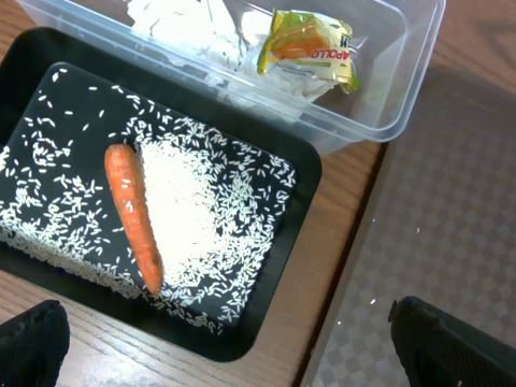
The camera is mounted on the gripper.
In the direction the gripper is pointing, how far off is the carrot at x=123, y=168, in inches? 7.6in.
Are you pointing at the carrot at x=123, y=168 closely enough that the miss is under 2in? no
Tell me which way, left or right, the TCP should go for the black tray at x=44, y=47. Left!
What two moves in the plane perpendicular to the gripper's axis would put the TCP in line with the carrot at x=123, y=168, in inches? You'd move 3.3in left and 1.3in down.
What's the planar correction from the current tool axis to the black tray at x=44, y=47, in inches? You'd move 6.2in left and 2.1in up.
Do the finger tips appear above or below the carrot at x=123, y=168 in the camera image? The finger tips appear below the carrot at x=123, y=168 in the camera image.
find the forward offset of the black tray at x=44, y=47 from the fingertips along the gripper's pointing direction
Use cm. 25.2cm from the fingertips.
